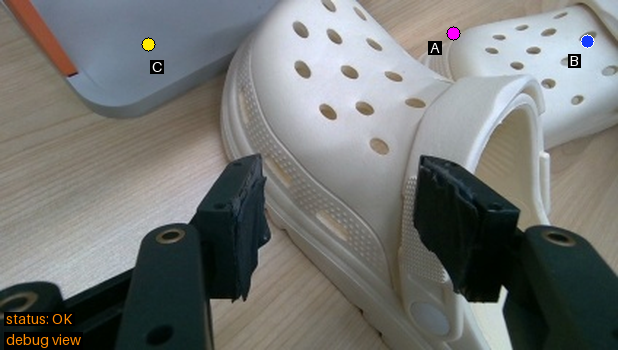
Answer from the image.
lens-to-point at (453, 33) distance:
29.1cm
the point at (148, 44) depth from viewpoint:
18.8cm
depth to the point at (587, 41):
20.4cm
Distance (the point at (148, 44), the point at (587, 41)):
27.7cm
